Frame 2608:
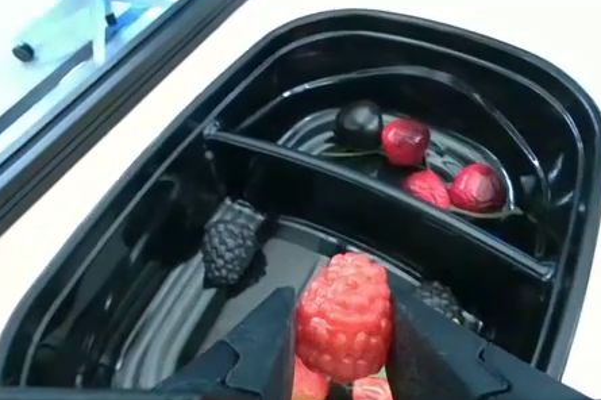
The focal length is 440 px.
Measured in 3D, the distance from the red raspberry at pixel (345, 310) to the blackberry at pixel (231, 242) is 9.9 centimeters.
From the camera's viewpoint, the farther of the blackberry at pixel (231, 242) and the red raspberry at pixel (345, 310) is the blackberry.
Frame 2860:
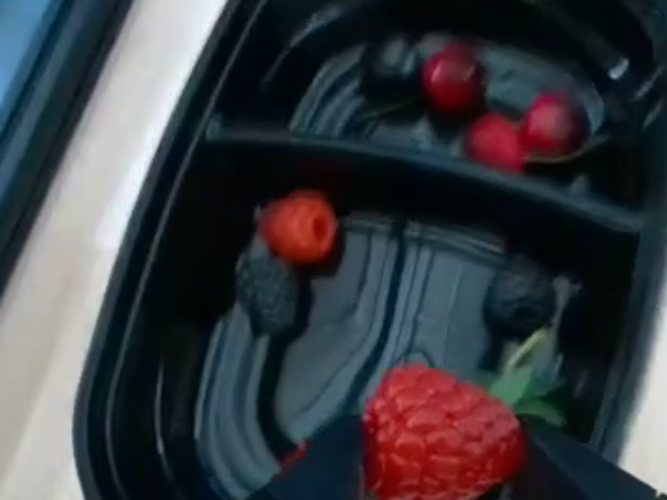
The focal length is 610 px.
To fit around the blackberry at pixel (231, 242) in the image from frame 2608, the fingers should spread 2.2 centimeters.
